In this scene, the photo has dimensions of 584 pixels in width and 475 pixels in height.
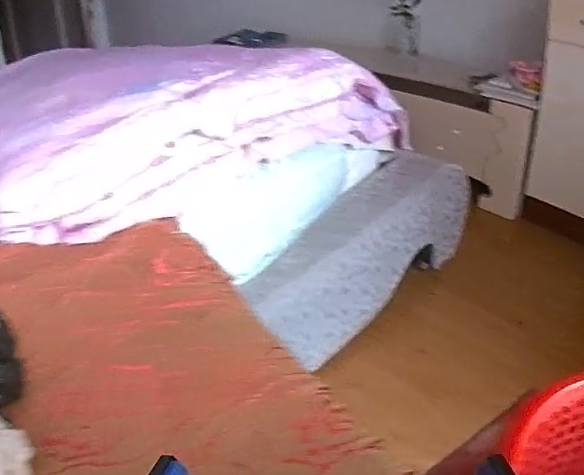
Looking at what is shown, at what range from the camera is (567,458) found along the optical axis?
0.296 meters

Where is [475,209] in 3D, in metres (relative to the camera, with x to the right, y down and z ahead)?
(0.597, -0.106, 1.598)

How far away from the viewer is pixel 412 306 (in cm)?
118.4

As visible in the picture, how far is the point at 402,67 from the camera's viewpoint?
5.865 feet

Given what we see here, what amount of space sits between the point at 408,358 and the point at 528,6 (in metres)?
1.367

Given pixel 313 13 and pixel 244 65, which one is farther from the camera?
pixel 313 13

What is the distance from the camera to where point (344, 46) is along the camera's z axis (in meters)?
2.192

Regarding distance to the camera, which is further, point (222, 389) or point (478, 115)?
point (478, 115)

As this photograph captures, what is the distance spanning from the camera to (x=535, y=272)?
128.8 centimetres

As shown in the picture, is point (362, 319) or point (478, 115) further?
point (478, 115)

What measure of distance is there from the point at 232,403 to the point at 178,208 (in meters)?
0.601

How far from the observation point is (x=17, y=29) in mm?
3106

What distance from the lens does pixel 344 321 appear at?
1.024m

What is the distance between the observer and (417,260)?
1280 millimetres

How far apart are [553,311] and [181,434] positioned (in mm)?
1171

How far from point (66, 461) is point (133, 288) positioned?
132 mm

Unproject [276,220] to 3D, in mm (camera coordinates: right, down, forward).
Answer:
(-28, -31, 918)

